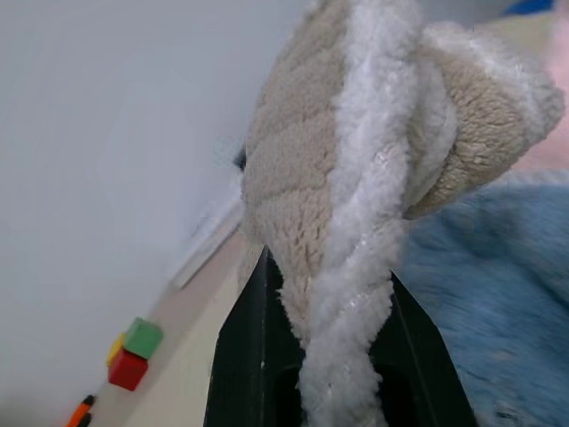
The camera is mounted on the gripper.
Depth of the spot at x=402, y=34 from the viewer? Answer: roughly 66 mm
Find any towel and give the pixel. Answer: x=309, y=166
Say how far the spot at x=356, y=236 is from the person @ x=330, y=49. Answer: I can't tell, because I don't see any person.
